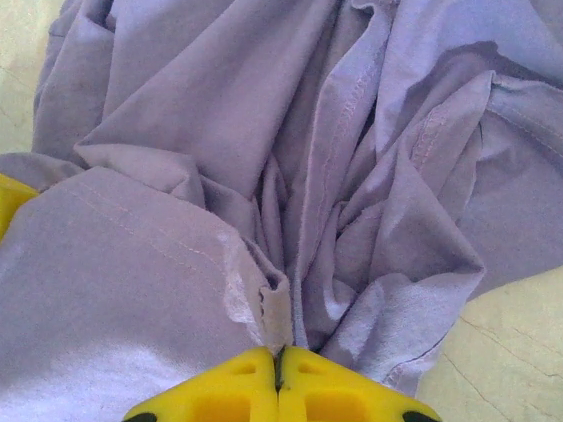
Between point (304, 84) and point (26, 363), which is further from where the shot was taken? point (304, 84)
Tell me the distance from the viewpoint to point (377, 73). about 183 millimetres
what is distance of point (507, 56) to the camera about 165 millimetres
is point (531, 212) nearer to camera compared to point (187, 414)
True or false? false
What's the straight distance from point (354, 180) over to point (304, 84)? about 51 millimetres
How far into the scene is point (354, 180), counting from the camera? about 187 millimetres
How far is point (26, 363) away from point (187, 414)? about 86 millimetres
